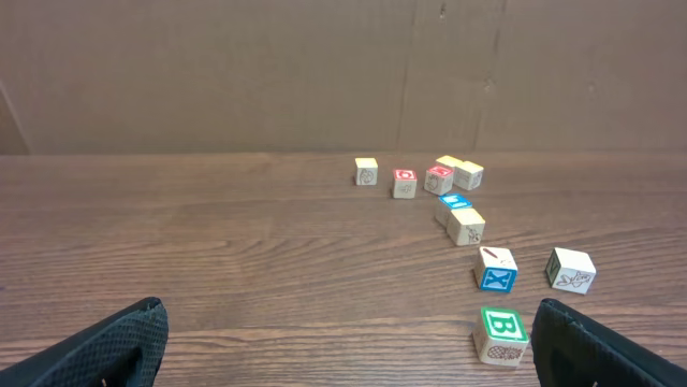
Along the approach direction, how far must the gripper still advance to reach the cream wooden cube near 466,221 (cm)? -> 26.3
Give the horizontal offset in the image from the fingertips to the cream wooden cube near 466,221. (Unit: cm) Count right as positive. -> +13.4
